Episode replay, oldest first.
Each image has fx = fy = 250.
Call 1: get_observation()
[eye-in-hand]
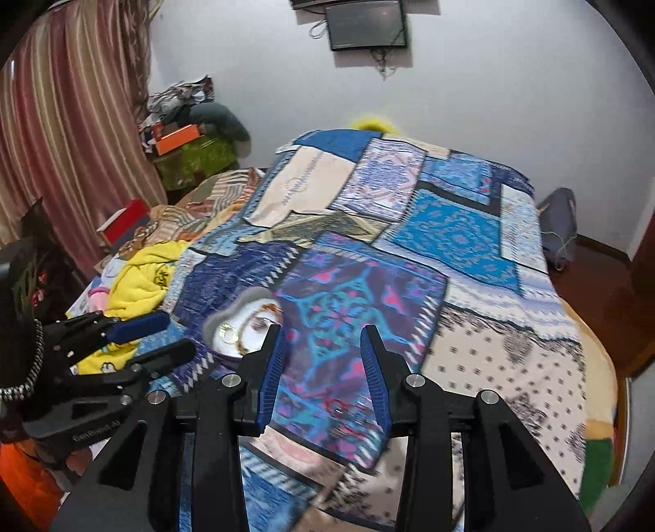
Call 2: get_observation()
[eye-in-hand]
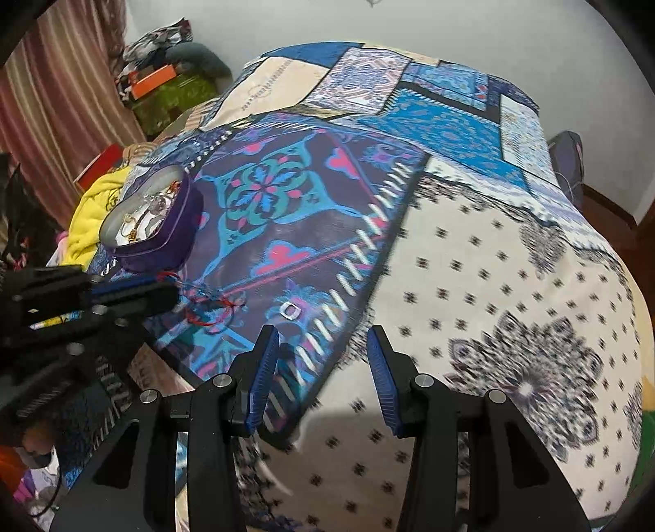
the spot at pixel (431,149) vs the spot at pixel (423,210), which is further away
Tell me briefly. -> The spot at pixel (431,149) is further away.
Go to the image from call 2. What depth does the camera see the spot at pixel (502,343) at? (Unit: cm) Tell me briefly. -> I'd say 11.1 cm.
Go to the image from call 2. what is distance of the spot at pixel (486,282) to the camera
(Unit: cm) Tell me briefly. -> About 13.1 cm from the camera.
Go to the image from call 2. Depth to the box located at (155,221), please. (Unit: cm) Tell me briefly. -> 16.4 cm.
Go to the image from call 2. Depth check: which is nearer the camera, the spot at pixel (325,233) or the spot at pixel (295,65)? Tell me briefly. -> The spot at pixel (325,233) is closer.
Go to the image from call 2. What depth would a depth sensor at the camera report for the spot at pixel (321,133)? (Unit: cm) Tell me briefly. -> About 21.1 cm from the camera.
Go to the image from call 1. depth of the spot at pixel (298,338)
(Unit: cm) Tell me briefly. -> It's about 27.6 cm away.
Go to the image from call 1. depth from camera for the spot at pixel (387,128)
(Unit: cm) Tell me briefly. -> I'd estimate 119.3 cm.
